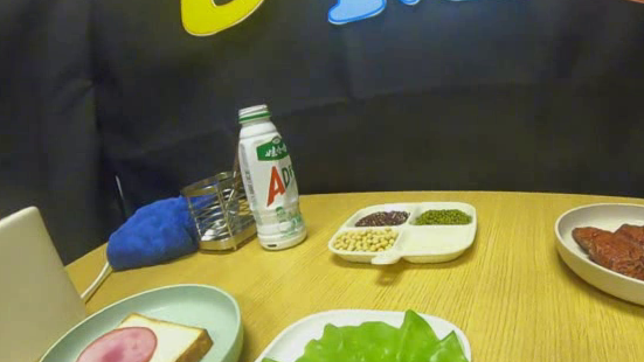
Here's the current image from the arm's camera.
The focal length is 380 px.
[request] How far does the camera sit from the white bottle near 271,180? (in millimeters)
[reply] 466
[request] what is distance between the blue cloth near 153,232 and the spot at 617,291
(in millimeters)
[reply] 577
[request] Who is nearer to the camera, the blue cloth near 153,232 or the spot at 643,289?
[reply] spot at 643,289
